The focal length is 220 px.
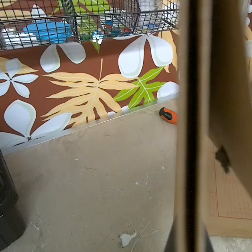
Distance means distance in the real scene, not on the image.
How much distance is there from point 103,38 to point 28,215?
1.156ft

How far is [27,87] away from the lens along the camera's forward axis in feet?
1.981

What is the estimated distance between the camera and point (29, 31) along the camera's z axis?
0.409 m

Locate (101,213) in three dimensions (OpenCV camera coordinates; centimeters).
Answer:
(-4.1, 16.2, 48.2)

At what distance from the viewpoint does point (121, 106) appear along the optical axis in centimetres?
73.8

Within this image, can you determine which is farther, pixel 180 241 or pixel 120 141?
pixel 120 141

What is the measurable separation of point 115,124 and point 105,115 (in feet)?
0.249

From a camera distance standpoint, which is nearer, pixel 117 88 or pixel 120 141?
pixel 120 141

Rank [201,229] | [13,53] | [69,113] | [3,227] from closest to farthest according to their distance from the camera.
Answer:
[201,229], [3,227], [13,53], [69,113]

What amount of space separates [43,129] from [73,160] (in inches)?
5.98

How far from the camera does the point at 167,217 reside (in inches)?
17.83

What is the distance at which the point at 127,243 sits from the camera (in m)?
0.432

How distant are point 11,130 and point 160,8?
47.9 cm

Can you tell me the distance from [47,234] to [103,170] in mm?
149

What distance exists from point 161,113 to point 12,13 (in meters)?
0.401

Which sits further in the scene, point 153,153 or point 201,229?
point 153,153

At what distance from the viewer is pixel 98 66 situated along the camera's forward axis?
0.632 metres

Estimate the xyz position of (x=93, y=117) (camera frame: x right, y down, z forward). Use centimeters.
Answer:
(-9.1, -2.7, 72.4)

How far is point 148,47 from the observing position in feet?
2.127

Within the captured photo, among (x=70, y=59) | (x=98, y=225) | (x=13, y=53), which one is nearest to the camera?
(x=98, y=225)

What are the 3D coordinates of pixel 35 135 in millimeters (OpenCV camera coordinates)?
(-231, 20, 691)

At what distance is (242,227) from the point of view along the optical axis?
0.404m

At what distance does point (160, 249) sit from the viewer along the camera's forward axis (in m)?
0.413
